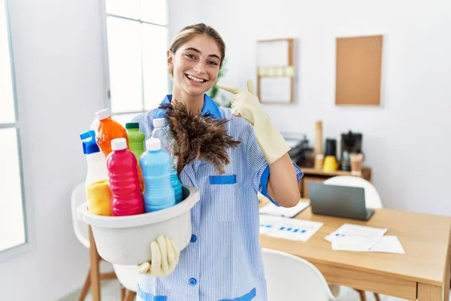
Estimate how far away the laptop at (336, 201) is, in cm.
195.7
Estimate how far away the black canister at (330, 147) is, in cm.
324.6
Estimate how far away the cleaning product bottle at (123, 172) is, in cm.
75.5
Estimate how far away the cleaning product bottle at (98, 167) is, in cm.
85.2
